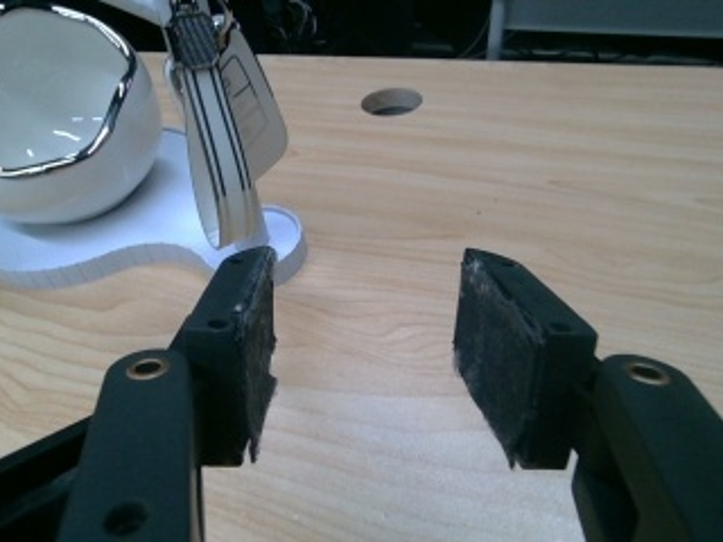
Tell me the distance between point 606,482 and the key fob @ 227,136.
165 mm
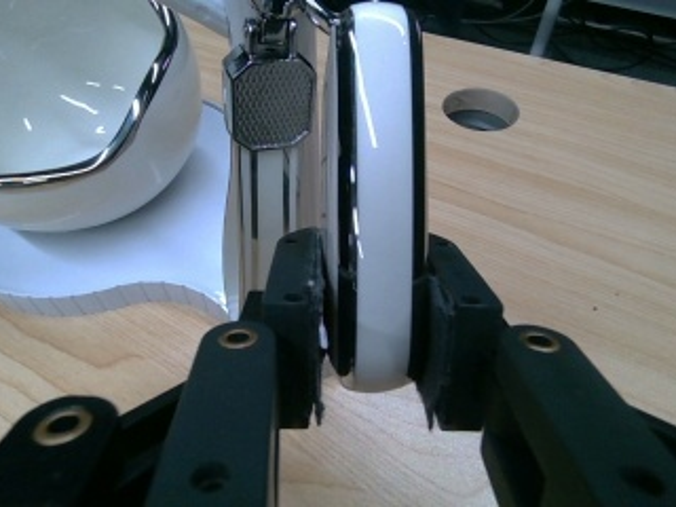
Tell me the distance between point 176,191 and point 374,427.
157 mm
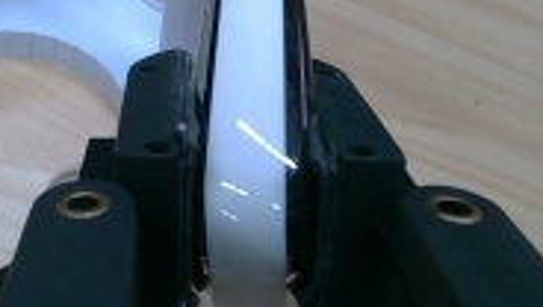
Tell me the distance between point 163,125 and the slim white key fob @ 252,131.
12 mm
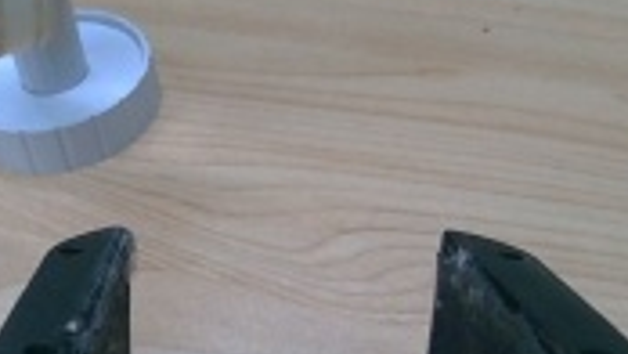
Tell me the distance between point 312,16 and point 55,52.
89 mm
